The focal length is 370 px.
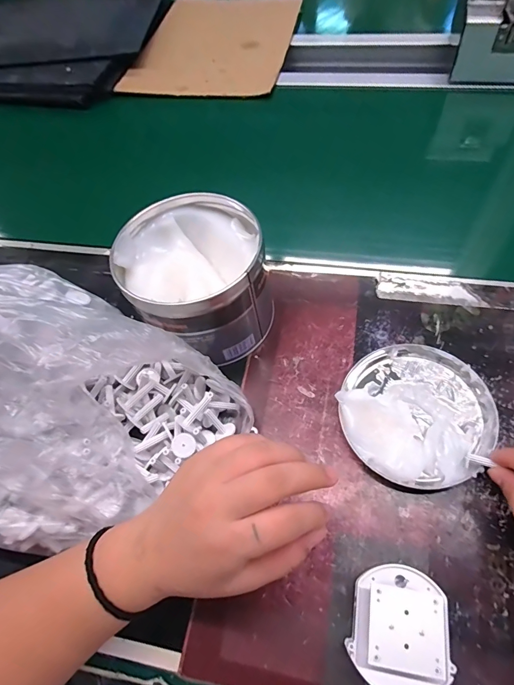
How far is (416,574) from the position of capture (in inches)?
9.33

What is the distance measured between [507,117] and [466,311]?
0.474 metres

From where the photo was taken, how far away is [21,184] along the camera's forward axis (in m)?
1.273

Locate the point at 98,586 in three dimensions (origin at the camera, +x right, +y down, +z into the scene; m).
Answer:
(-0.093, 0.144, 0.216)

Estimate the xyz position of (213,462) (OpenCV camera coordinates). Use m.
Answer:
(-0.025, 0.071, 0.216)

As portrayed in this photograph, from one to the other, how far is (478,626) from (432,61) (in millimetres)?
870

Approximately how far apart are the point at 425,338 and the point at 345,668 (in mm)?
277

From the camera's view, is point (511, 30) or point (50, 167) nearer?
point (511, 30)

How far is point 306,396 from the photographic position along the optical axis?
13.52 inches

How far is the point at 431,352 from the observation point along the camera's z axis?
13.45 inches

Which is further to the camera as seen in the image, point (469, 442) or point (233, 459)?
point (469, 442)

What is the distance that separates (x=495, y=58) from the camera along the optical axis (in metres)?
0.561

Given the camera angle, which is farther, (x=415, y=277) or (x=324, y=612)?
(x=415, y=277)

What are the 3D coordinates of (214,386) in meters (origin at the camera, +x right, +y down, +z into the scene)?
(-0.038, 0.042, 0.343)

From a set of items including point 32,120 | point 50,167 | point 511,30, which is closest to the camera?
point 511,30

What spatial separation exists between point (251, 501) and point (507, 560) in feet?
0.688

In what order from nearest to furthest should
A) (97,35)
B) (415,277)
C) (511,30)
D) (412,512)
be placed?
(412,512)
(415,277)
(511,30)
(97,35)

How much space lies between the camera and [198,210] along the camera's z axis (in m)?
0.368

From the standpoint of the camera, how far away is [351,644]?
0.725ft

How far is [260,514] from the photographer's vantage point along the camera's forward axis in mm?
190

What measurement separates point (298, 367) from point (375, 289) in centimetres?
12.6

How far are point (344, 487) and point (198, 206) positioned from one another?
0.287 meters

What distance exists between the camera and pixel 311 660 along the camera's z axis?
0.240 meters
